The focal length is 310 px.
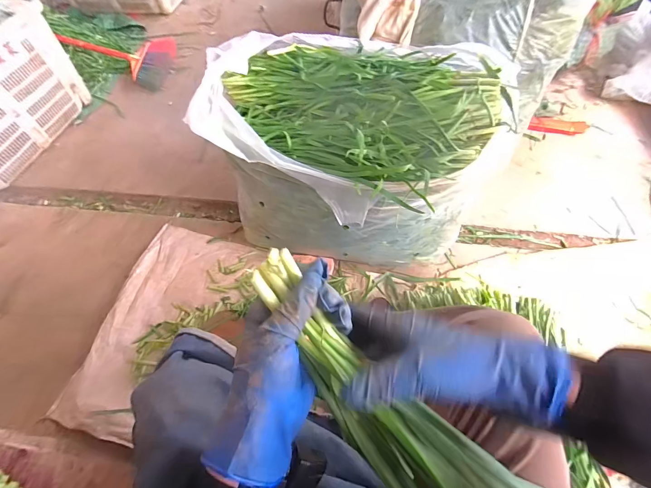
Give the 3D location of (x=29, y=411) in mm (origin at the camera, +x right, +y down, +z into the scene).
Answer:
(-722, 408, 765)

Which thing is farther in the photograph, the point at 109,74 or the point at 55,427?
the point at 109,74

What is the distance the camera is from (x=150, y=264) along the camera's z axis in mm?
919

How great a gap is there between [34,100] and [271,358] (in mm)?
1492

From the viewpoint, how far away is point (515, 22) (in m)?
0.799

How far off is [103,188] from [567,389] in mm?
1360

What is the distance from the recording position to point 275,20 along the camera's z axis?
1871mm

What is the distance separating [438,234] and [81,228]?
43.19 inches

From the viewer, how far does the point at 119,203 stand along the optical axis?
1092 millimetres

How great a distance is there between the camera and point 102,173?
1165 mm

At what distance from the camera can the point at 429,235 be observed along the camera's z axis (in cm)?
77.1

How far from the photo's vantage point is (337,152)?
60.8 centimetres

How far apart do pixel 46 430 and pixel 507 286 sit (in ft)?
4.016

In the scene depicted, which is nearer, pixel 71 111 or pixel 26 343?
pixel 26 343

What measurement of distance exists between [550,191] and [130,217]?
1.479 m

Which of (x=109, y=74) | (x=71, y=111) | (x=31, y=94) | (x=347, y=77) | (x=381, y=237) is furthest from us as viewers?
(x=109, y=74)

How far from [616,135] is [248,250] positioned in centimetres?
154.9

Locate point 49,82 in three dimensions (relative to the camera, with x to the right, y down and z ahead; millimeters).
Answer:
(-1027, -601, 1165)

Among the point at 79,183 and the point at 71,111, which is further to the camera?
the point at 71,111

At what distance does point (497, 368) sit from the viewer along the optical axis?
21.2 cm

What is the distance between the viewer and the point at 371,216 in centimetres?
68.1

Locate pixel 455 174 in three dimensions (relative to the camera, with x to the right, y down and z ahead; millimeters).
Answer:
(233, -124, 562)

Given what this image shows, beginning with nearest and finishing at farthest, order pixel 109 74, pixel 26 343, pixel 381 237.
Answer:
pixel 381 237 → pixel 26 343 → pixel 109 74
